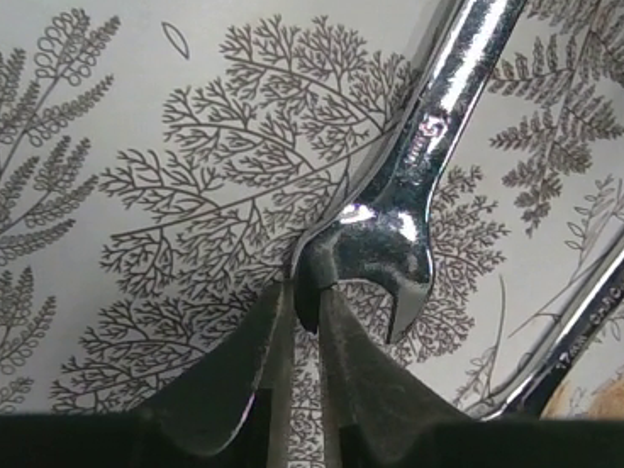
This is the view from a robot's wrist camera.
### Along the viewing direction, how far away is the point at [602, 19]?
6.4 inches

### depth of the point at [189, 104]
4.9 inches

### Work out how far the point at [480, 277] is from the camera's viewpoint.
7.0 inches

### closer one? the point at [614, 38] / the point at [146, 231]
the point at [146, 231]

